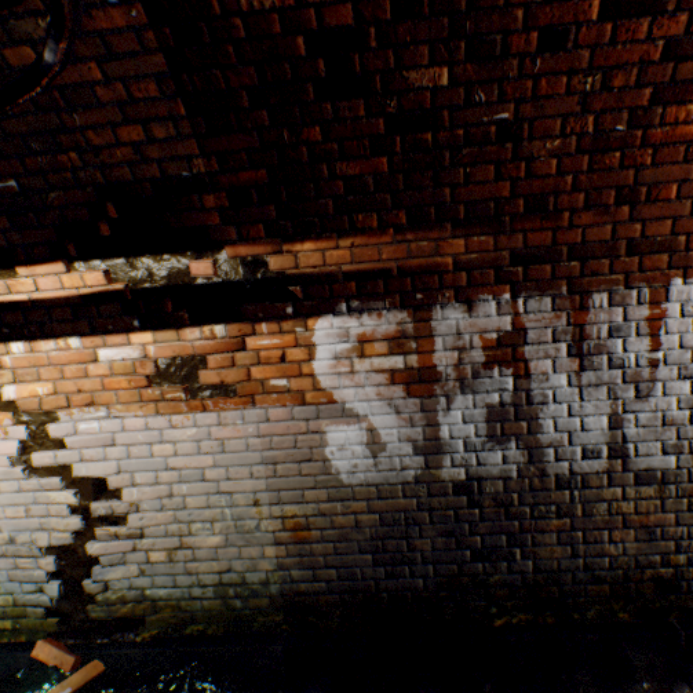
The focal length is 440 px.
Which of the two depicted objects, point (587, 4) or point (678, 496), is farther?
point (678, 496)

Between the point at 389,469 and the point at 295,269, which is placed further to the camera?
the point at 389,469

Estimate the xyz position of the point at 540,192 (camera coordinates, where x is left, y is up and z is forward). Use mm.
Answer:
(-1025, 811, 2201)

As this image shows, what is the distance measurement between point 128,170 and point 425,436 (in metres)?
2.21

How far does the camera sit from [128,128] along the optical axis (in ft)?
7.27

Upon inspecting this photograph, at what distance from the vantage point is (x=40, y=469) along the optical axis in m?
3.09

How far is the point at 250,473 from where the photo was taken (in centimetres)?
291

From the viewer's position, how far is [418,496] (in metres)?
2.79

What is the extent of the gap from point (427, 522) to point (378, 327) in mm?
1295

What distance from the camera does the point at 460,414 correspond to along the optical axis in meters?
2.64

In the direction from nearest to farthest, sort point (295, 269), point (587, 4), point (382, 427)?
point (587, 4), point (295, 269), point (382, 427)

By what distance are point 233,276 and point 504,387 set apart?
5.64 feet

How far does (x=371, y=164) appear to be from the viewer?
2217mm

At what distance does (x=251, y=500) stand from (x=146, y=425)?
2.69ft

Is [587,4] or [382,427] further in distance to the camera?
[382,427]

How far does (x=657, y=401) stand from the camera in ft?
8.09

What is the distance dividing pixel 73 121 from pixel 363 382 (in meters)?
1.99

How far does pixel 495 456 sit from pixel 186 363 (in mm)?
1970

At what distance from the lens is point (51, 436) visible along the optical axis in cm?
300

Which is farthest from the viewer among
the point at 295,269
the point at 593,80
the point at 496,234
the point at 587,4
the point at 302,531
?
the point at 302,531

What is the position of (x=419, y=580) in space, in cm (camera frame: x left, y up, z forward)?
(-49, -151, 290)

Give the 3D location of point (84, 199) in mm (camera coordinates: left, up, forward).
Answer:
(1398, 800, 2468)

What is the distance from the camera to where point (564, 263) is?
2337 mm
